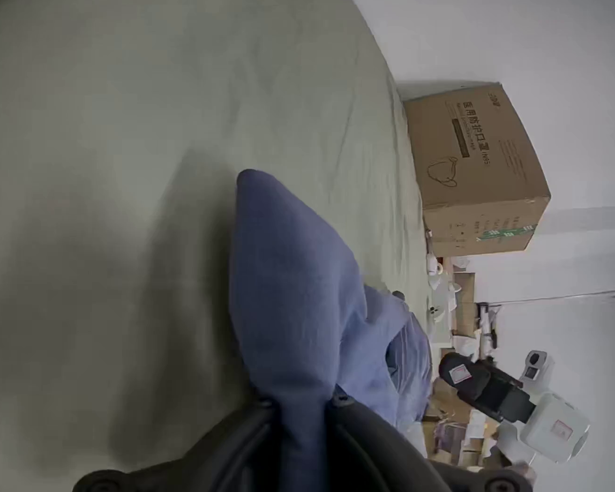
Measure how far the spot at column 153, row 173 and the spot at column 402, row 211 are from each other. (Unit: mm) No need to be exact.
Answer: 489 millimetres
Find the depth of the spot at column 161, row 218. (Unit: mm) No need to be exact.
Answer: 93 millimetres
When you look at this photo, can you tell me which of the two, the spot at column 436, row 210 or the spot at column 357, row 193, is positioned farther away from the camera that took it?
Answer: the spot at column 436, row 210
How much distance separates the camera from the spot at column 153, row 173? (Unit: mm) No need to be exact.
Answer: 92 millimetres
